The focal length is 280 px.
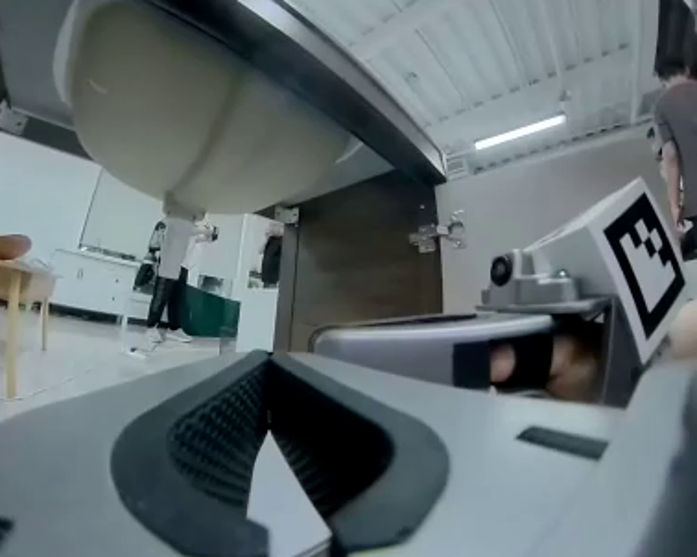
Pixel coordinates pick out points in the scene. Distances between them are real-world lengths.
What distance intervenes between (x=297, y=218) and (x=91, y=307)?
10.141ft

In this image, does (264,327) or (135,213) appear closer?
(264,327)

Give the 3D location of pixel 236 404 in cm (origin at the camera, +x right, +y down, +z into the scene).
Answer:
(-3.5, 4.4, 8.7)

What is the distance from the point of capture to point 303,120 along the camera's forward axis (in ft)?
1.07

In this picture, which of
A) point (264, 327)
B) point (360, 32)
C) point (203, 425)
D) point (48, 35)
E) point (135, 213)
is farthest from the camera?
point (135, 213)

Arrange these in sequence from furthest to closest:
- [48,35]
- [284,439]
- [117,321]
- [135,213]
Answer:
[135,213], [117,321], [48,35], [284,439]

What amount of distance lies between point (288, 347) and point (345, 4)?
8.720 feet

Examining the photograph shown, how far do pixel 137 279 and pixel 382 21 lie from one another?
3640 mm

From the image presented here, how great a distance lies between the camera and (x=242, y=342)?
5.784 ft

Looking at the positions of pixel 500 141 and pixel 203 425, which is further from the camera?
pixel 500 141

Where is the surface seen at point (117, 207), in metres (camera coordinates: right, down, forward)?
(-3.102, -0.869, 2.829)

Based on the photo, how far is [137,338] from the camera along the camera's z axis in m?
2.16

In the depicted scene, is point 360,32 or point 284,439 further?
point 360,32

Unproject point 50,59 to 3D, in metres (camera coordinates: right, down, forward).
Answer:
(-0.403, -0.300, 0.163)

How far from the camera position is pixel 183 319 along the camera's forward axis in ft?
9.35

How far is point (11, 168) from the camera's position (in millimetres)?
1568

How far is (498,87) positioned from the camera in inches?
110.07

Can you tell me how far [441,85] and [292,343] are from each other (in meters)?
3.34

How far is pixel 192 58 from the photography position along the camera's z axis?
19.6cm

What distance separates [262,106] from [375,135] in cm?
15.3

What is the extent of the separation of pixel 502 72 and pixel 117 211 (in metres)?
5.13

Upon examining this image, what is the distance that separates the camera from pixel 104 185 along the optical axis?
2643 mm

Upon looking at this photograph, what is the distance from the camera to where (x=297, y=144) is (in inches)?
13.89
